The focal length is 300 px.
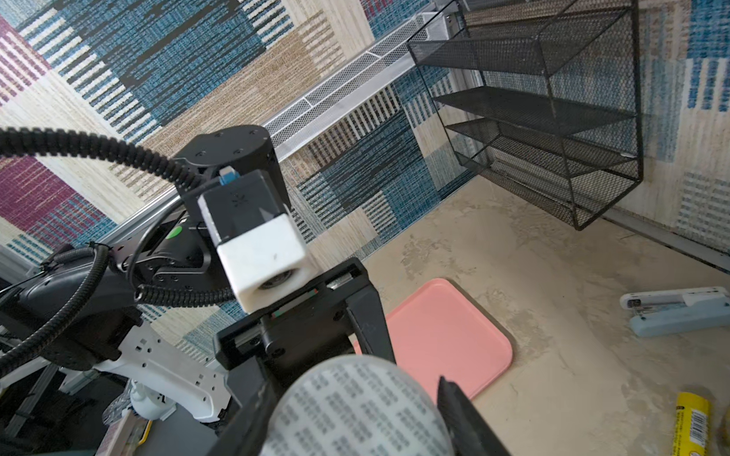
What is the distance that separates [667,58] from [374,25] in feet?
1.612

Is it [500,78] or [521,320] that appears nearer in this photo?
[521,320]

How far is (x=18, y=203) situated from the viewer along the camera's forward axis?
22.21 inches

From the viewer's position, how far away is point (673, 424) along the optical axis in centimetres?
34.7

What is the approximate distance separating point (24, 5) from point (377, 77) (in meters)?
0.582

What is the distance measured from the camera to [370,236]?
2.873 ft

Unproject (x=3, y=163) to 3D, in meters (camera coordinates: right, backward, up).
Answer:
(-0.666, -0.532, 0.110)

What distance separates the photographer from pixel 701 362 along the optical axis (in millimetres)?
371

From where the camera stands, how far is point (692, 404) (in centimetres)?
33.3

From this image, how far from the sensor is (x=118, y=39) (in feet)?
1.695

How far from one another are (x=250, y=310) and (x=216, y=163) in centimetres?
9.9

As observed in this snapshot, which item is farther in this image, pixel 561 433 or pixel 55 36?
pixel 55 36

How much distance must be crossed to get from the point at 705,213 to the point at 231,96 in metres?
0.821

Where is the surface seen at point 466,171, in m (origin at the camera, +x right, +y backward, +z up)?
(0.298, -0.892, 0.154)

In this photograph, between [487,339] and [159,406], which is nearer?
[487,339]

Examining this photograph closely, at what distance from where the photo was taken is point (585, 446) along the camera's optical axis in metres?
0.367

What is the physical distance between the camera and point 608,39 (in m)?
0.403

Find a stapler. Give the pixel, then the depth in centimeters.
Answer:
(680, 311), 39.0 centimeters
